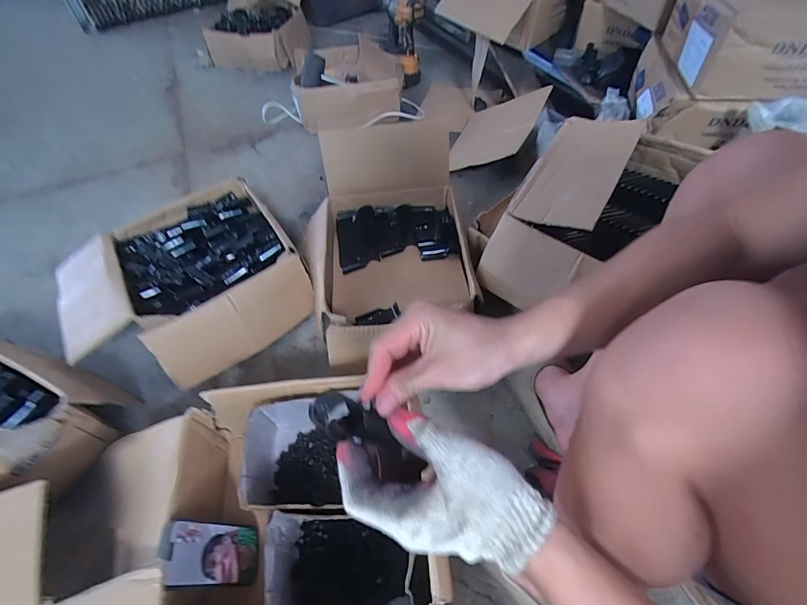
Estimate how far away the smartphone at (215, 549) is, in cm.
50.5
